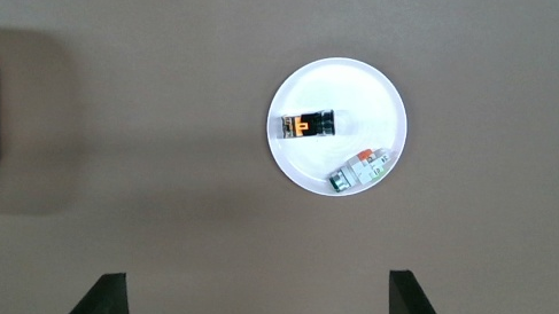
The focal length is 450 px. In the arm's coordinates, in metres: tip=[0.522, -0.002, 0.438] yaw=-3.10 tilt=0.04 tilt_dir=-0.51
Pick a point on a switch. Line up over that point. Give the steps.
Switch: pixel (304, 126)
Going straight down, the gripper lands at: (287, 135)
Error right in the image ≈ 0.022 m
Error up in the image ≈ 0.011 m
Image right, in the arm's axes = (cos(yaw), sin(yaw)) = (cos(-3.10), sin(-3.10)) = (-0.999, -0.042)
Image up, in the arm's axes = (-sin(yaw), cos(yaw)) = (0.042, -0.999)
Move = error right * image right + error up * image up = 0.022 * (-0.999, -0.042) + 0.011 * (0.042, -0.999) = (-0.022, -0.012) m
Target = tip + move = (0.522, -0.002) + (-0.022, -0.012) = (0.500, -0.014) m
Distance to move = sqrt((-0.022)^2 + (-0.012)^2) = 0.025 m
Lined up before moving (within 0.02 m)? 0.025 >= 0.02, so no
